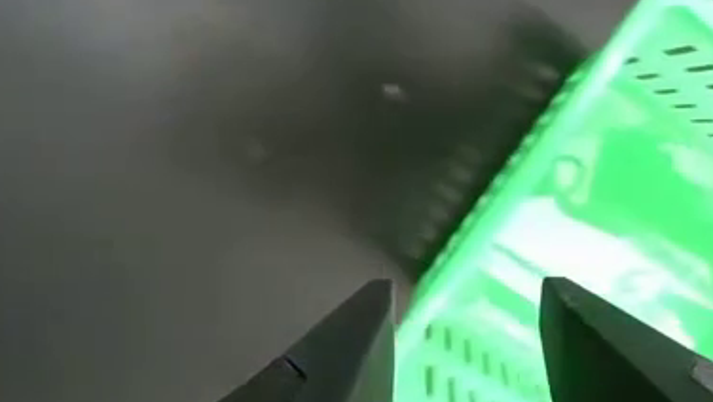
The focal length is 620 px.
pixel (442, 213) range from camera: 191mm
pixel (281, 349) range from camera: 204mm
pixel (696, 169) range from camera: 176mm
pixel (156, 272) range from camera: 201mm
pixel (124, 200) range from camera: 197mm
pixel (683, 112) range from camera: 160mm
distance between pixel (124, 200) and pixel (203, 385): 65mm
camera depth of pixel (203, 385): 209mm
